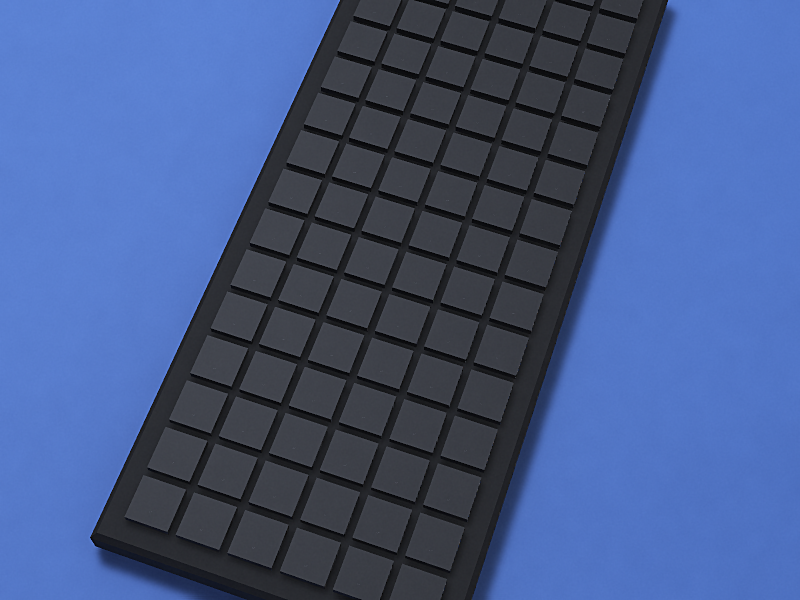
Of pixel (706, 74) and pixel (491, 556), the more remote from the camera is pixel (706, 74).
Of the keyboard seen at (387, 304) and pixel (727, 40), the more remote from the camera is pixel (727, 40).
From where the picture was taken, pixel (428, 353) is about five hundred four millimetres away.
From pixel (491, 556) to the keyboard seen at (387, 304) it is ninety-nine millimetres.
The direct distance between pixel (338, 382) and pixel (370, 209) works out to seventy-three millimetres.
